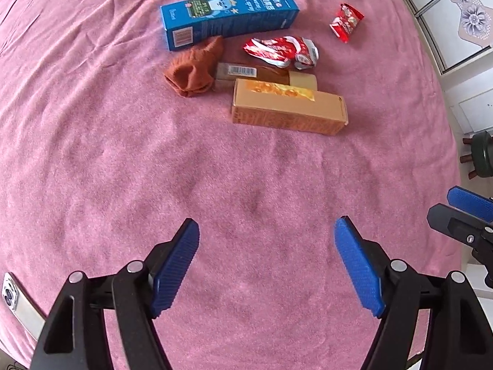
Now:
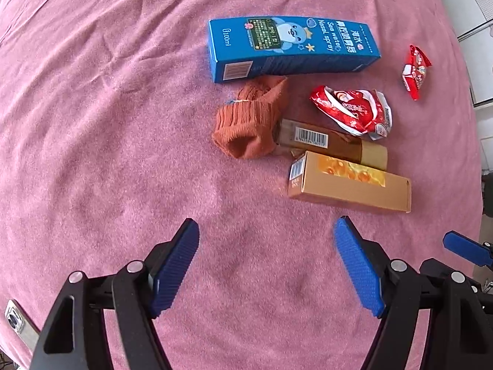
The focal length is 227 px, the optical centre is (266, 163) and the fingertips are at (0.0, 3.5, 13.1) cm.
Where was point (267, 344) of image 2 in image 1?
[234, 272]
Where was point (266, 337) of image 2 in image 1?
[231, 263]
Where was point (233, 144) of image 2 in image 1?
[178, 77]
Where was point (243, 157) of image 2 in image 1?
[188, 89]
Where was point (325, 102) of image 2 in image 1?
[252, 47]
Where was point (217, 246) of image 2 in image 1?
[175, 166]
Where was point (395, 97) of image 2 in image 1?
[325, 43]
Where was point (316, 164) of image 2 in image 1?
[244, 85]
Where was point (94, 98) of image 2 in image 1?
[82, 76]
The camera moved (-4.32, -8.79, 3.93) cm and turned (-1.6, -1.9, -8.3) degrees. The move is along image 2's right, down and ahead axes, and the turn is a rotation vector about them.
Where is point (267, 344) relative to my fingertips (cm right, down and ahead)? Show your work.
Match in image 1: (234, 272)
Lens distortion: too large to triangulate
Depth by eye ≈ 18.5 cm
Right of the camera ≈ 0.0 cm
Down from the camera ≈ 19.3 cm
From the fingertips = (right, down, depth) - fingertips = (0.0, 19.3, 18.5) - (0.0, 3.5, 13.1) = (0.0, 15.8, 5.4) cm
Between the fingers? no
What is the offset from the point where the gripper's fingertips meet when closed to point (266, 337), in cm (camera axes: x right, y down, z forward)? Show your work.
Match in image 1: (231, 263)
Lens distortion: too large to triangulate
Depth by eye ≈ 18.5 cm
Right of the camera ≈ -0.1 cm
Down from the camera ≈ 18.1 cm
From the fingertips = (right, down, depth) - fingertips = (-0.1, 18.1, 18.5) - (0.0, 3.5, 13.1) = (-0.1, 14.6, 5.4) cm
Between the fingers? no
